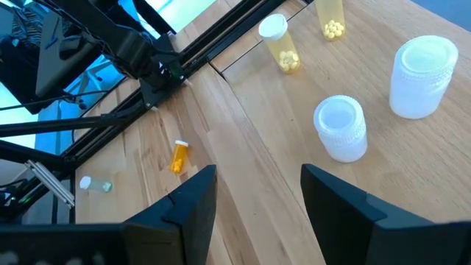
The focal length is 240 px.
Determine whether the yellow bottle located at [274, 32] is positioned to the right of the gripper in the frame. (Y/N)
Y

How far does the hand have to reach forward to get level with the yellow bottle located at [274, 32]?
0.140 metres along the approach axis.

